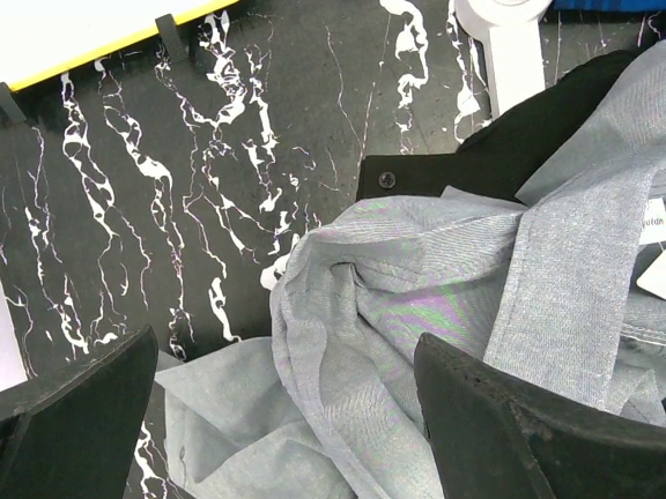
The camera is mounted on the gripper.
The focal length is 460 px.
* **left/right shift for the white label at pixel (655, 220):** 19 cm to the right
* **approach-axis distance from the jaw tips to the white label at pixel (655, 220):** 9 cm
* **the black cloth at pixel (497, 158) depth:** 29 cm
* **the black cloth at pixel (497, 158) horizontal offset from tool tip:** 14 cm to the right
